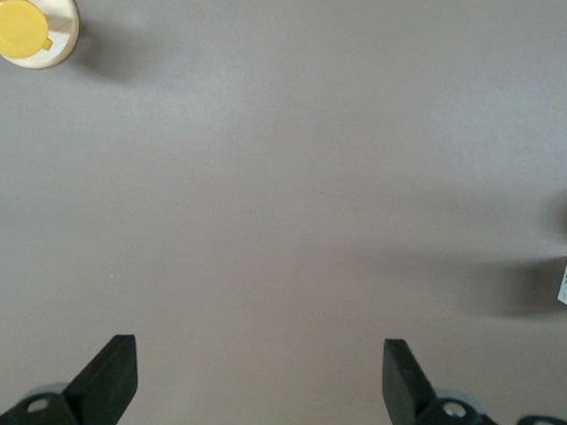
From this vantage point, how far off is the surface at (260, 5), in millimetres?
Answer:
574 millimetres
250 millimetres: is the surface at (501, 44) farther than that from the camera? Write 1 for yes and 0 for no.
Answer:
1
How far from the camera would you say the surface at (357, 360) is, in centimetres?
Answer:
66.4 centimetres
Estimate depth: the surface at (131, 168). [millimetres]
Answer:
624 millimetres
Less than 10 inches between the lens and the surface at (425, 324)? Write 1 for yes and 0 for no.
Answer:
0
